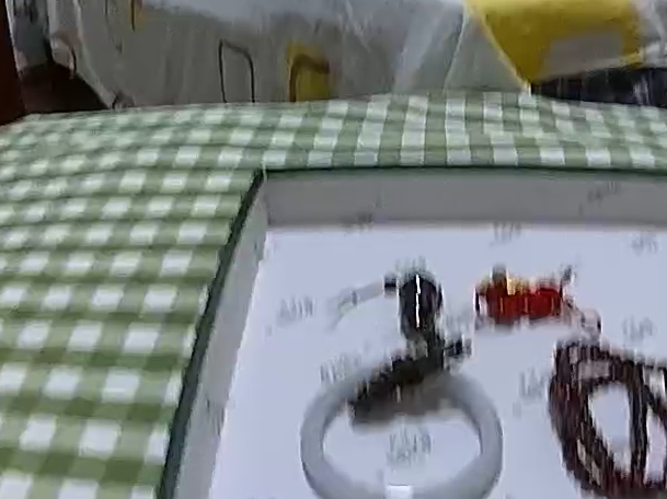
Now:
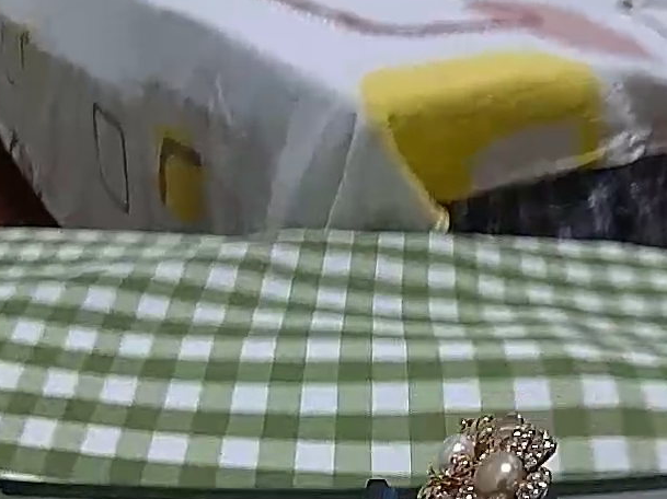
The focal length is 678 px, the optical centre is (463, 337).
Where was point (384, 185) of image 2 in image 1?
[485, 64]
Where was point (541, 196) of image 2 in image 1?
[598, 87]
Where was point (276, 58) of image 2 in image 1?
out of view
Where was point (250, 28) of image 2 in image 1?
out of view
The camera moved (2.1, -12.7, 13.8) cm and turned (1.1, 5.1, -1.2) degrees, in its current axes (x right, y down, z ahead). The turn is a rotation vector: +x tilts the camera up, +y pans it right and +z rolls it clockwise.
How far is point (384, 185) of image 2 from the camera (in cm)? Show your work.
Match in image 1: (485, 64)
Lens distortion: too large to triangulate
Depth ≈ 38.6 cm
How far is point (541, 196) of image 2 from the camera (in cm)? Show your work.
Match in image 1: (598, 87)
Lens distortion: too large to triangulate
Depth ≈ 49.9 cm
